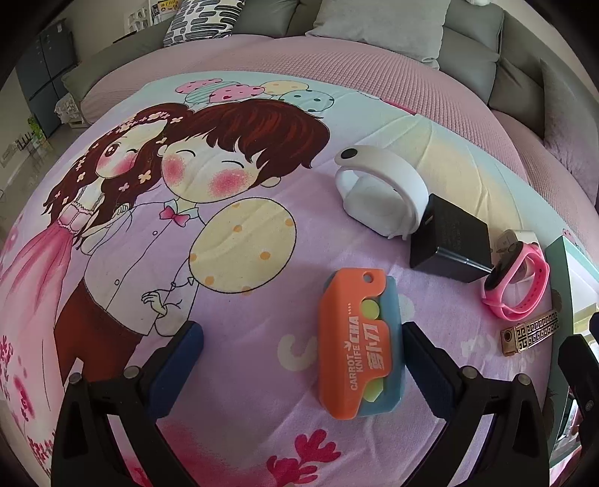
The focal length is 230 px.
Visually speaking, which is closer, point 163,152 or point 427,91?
point 163,152

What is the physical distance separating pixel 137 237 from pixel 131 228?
0.012 m

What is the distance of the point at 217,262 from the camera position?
0.414ft

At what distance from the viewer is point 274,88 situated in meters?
0.218

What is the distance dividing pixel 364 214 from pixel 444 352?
0.090 meters

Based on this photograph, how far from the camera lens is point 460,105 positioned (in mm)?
280

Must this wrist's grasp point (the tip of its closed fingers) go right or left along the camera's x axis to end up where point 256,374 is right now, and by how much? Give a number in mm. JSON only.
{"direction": "left", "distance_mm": 20}

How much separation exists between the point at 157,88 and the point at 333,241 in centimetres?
37.4

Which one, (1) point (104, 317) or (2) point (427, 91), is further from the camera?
(2) point (427, 91)

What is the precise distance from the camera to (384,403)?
0.270 feet

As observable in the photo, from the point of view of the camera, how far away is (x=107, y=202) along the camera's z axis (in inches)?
5.60

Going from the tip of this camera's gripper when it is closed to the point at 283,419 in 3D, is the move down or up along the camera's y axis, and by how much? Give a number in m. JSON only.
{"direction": "down", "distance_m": 0.042}

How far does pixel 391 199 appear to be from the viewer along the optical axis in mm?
127

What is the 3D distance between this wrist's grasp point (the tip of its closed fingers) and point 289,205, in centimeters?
6.9

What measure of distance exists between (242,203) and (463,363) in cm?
17.3

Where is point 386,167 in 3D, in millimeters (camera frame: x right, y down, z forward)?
(43, -45, 102)

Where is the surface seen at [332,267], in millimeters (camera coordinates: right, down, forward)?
(19, 5, 127)

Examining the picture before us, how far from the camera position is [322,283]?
12.3 cm

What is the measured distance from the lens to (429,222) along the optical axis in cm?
11.6

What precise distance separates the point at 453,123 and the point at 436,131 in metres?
0.107

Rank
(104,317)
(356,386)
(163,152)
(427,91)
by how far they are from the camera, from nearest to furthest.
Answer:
(356,386)
(104,317)
(163,152)
(427,91)

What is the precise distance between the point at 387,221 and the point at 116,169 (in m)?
0.236

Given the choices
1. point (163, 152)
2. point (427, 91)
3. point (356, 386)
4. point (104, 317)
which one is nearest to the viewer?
point (356, 386)

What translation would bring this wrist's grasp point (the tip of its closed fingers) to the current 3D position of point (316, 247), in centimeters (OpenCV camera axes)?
(1.1, -4.1, 0.1)

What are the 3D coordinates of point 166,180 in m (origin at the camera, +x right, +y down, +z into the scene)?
(-0.103, -0.061, 0.152)

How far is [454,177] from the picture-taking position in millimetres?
166
